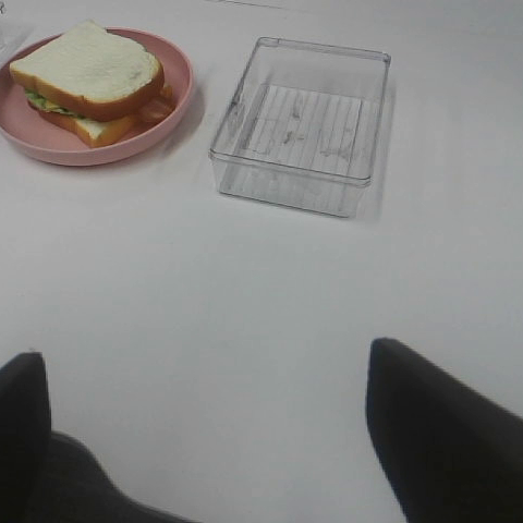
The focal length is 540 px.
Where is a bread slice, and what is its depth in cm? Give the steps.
Pixel: (94, 71)
Endpoints: (43, 46), (150, 100)
Span in pixels = √((150 − 43)² + (100 − 46)²) = 120 px
Real span ≈ 12.3 cm
Distance = focal length × real span / span in pixels = 540 × 12.3 / 120 = 55.4 cm
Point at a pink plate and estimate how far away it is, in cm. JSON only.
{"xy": [36, 136], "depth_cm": 52.6}
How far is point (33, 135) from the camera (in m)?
0.53
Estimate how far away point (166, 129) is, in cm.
50.9
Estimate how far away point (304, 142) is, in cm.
52.2
